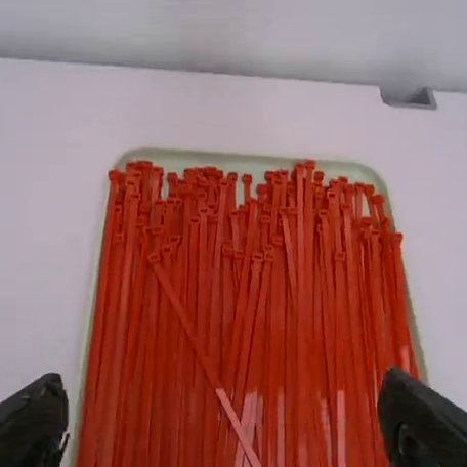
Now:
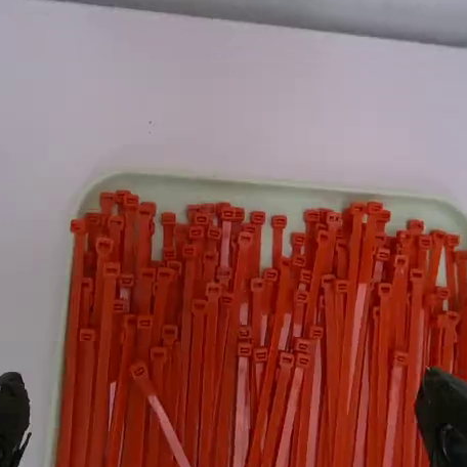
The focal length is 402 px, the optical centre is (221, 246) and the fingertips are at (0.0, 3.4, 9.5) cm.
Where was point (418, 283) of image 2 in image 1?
[347, 212]
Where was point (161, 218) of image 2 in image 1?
[167, 176]
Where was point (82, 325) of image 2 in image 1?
[114, 232]
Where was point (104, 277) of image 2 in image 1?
[130, 201]
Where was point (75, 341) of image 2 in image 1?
[109, 242]
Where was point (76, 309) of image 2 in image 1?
[110, 223]
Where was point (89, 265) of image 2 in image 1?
[119, 200]
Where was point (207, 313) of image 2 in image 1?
[200, 225]
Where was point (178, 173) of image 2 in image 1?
[178, 148]
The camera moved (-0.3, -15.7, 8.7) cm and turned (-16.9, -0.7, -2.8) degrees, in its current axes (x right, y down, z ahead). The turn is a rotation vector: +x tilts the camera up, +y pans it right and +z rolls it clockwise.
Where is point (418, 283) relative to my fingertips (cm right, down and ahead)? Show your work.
Match in image 1: (347, 212)
Lens distortion: small
Corrected for the turn = (347, 212) rotated by (16.9, 0.7, 2.8) degrees = (366, 92)
Parallax in y = 92 - 283 = -191 px
Pixels from centre = 92 - 246 = -154 px
Depth = (focal length * move down - pixels from centre * move ahead) / parallax = (402 * (-15.7) - (-154) * 8.7) / (-191) = (-6311.4 - (-1339.8)) / (-191) = -4971.6 / (-191) = 26.0 cm
Right of the camera = (x - centre x) * depth / focal length = (418 - 221) * 26.0 / 402 = 12.7 cm
Down from the camera = (y - centre y) * depth / focal length = (283 - 246) * 26.0 / 402 = 2.4 cm
From the fingertips = (right, down, depth) - fingertips = (12.7, 2.4, 26.0) - (0.0, 3.4, 9.5) = (12.7, -1.0, 16.5) cm
Is that point where the fingertips would close? no
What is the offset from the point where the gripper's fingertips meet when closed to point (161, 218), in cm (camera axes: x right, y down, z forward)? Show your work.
Match in image 1: (167, 176)
Lens distortion: small
Corrected for the turn = (167, 176) rotated by (16.9, 0.7, 2.8) degrees = (174, 41)
Parallax in y = 41 - 218 = -177 px
Pixels from centre = 41 - 246 = -205 px
Depth = (focal length * move down - pixels from centre * move ahead) / parallax = (402 * (-15.7) - (-205) * 8.7) / (-177) = (-6311.4 - (-1783.5)) / (-177) = -4527.9 / (-177) = 25.6 cm
Right of the camera = (x - centre x) * depth / focal length = (161 - 221) * 25.6 / 402 = -3.8 cm
Down from the camera = (y - centre y) * depth / focal length = (218 - 246) * 25.6 / 402 = -1.8 cm
From the fingertips = (right, down, depth) - fingertips = (-3.8, -1.8, 25.6) - (0.0, 3.4, 9.5) = (-3.8, -5.2, 16.1) cm
Is that point where the fingertips would close? no
